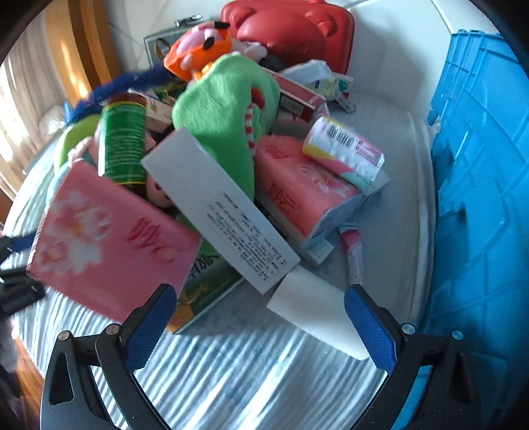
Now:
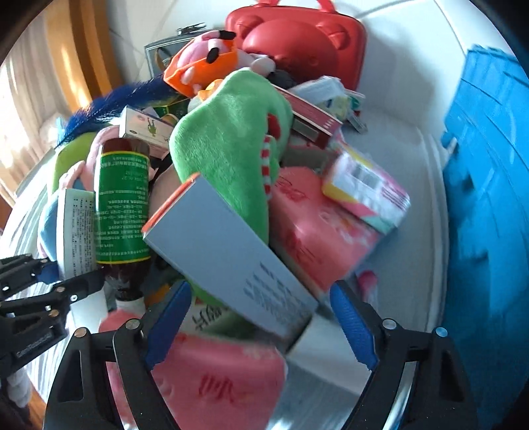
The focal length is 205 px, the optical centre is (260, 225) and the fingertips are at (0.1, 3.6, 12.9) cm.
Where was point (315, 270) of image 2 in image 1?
[296, 216]
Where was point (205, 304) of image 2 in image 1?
[198, 254]
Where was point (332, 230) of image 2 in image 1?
[310, 181]
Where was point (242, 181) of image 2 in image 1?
[229, 140]
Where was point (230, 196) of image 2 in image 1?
[218, 153]
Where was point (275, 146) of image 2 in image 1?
[259, 113]
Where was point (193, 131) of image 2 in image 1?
[189, 104]
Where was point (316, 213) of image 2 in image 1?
[296, 168]
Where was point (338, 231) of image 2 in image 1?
[316, 182]
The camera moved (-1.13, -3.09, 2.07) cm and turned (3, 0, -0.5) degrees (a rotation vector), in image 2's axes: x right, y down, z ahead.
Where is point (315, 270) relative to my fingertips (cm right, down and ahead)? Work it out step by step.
In image 1: (296, 216)
Lens distortion: small
With the camera's turn undone = (296, 216) rotated by (-3, 0, 0.5) degrees = (296, 227)
Shift in y = 227 - 270 = -43 px
Pixels from centre = 227 - 225 = 2 px
Depth = (focal length * move down - pixels from centre * move ahead) / shift = (205 * (-3.09) - 2 * 2.07) / (-43) = (-633.45 - 4.14) / (-43) = -637.59 / (-43) = 14.8 cm
Right of the camera: about 4.2 cm
Down from the camera: about 3.4 cm
Offset = (right, down, depth) - fingertips = (4.2, 3.4, 14.8) - (0.1, 3.6, 12.9) = (4.1, -0.2, 1.9) cm
If I closed now, would that point be between the fingertips? no
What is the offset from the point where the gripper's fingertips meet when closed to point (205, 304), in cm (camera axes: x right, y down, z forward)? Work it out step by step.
In image 1: (198, 254)
Lens distortion: too large to triangulate
Estimated depth: about 15.8 cm
Right of the camera: about -4.7 cm
Down from the camera: about 6.6 cm
Offset = (right, down, depth) - fingertips = (-4.7, 6.6, 15.8) - (0.1, 3.6, 12.9) = (-4.8, 3.0, 2.9) cm
If I closed now, would that point be between the fingertips? no
